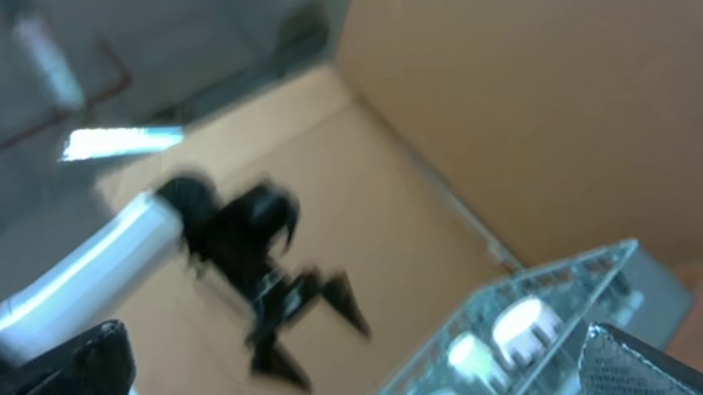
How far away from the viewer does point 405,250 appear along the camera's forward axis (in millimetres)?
1060

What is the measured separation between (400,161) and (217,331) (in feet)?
1.801

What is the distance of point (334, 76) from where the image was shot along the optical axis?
1165mm

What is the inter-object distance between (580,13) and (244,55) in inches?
123.72

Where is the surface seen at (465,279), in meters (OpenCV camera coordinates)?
(0.258, 0.184, 1.074)

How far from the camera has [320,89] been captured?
3.757ft

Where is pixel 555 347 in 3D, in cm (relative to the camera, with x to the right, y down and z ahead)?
(25.3, 18.6, 58.9)

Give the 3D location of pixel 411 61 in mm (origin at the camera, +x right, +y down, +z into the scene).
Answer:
(114, -258, 880)

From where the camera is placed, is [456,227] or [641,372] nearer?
[641,372]

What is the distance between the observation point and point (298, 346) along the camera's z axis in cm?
98.1

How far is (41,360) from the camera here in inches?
2.98

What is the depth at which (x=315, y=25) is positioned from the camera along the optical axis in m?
3.217

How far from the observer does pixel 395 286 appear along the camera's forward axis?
103.3 centimetres

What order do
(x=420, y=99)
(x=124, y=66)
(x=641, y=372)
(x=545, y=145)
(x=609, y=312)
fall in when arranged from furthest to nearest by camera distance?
(x=124, y=66), (x=420, y=99), (x=545, y=145), (x=609, y=312), (x=641, y=372)

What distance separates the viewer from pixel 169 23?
9.487ft

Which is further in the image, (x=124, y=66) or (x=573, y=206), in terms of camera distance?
(x=124, y=66)

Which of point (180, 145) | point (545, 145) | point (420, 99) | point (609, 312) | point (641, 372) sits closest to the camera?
point (641, 372)

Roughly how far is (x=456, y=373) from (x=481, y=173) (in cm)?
37.9

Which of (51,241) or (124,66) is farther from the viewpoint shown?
(51,241)

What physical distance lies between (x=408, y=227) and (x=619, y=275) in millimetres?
488

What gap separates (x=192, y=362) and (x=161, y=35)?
8.412 feet

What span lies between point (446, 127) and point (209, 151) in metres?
0.519

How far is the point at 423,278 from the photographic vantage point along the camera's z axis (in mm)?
1053
